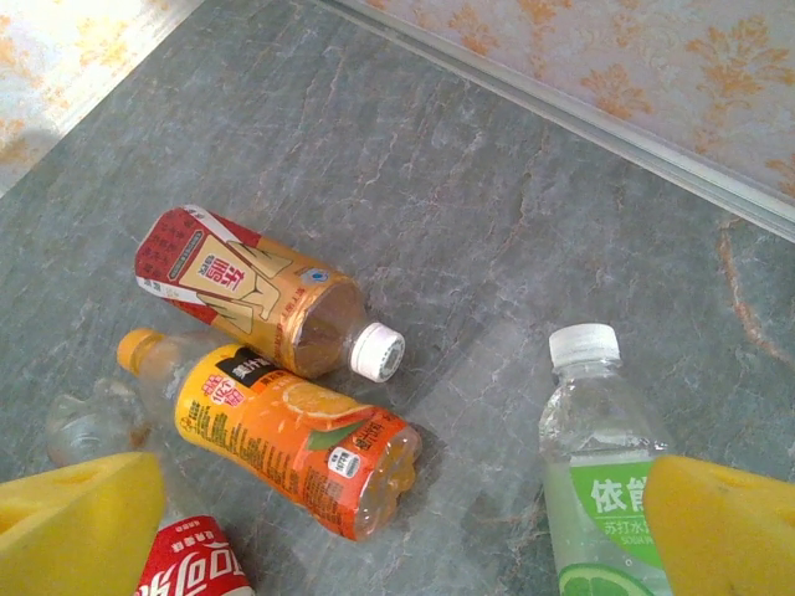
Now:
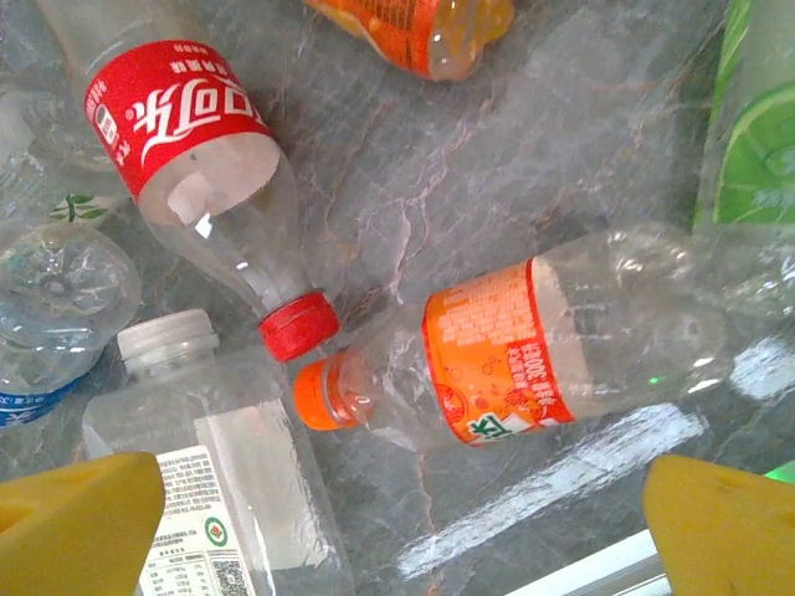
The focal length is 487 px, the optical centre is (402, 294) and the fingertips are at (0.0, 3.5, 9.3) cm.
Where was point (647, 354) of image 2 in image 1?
out of view
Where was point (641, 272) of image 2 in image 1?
out of view
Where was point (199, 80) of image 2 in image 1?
[192, 553]
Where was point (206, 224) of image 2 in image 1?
out of view
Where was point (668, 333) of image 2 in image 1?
out of view
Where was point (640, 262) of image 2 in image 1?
out of view
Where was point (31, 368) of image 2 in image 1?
out of view
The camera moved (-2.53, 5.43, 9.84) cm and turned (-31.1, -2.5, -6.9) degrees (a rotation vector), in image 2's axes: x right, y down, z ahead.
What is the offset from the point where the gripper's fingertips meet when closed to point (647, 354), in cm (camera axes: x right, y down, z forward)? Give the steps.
Match in image 1: out of view, so can't triangulate
Depth by eye: about 13.3 cm
Right of the camera = (x - centre x) * depth / focal length = (647 - 402) * 13.3 / 487 = 6.7 cm
Down from the camera = (y - centre y) * depth / focal length = (354 - 294) * 13.3 / 487 = 1.6 cm
From the fingertips = (right, down, depth) - fingertips = (6.7, 1.6, 13.3) - (0.0, 3.5, 9.3) = (6.7, -1.9, 4.0) cm
Between the fingers? no
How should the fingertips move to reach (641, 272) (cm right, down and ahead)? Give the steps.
Match in image 1: out of view, so can't triangulate
Depth by eye: about 14.3 cm
Right of the camera = (x - centre x) * depth / focal length = (641 - 402) * 14.3 / 487 = 7.0 cm
Down from the camera = (y - centre y) * depth / focal length = (272 - 294) * 14.3 / 487 = -0.6 cm
From the fingertips = (right, down, depth) - fingertips = (7.0, -0.6, 14.3) - (0.0, 3.5, 9.3) = (7.0, -4.1, 5.0) cm
Between the fingers? no
